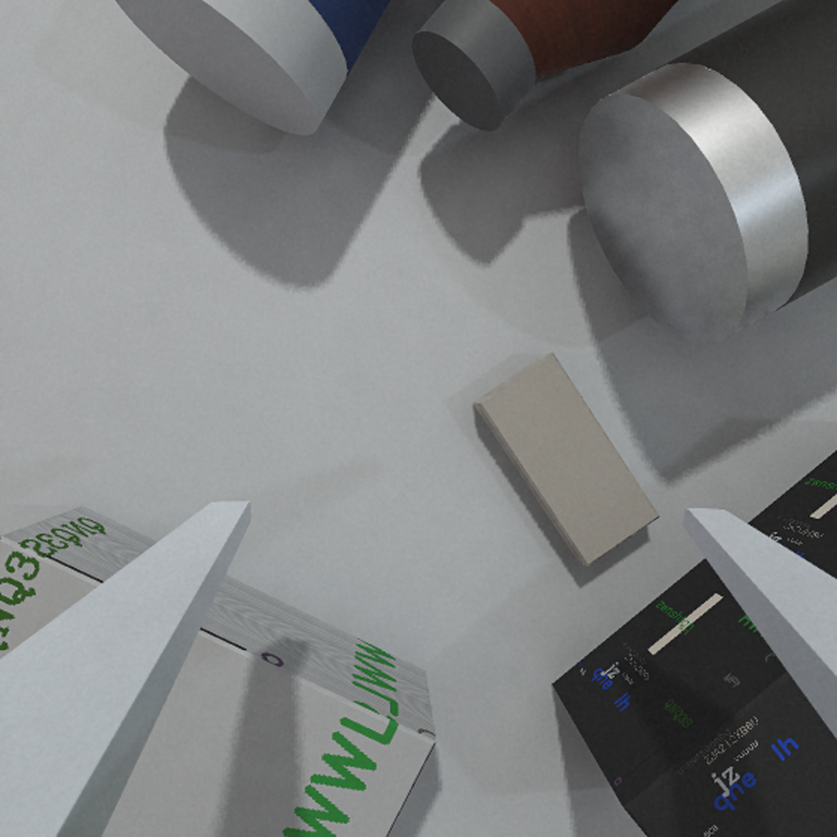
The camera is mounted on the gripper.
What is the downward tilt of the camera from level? 86 deg
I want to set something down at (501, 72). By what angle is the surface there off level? 37 deg
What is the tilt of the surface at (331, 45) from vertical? 22 deg
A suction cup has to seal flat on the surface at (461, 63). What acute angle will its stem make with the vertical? 90 deg
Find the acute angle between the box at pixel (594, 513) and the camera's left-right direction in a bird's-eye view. 56 deg
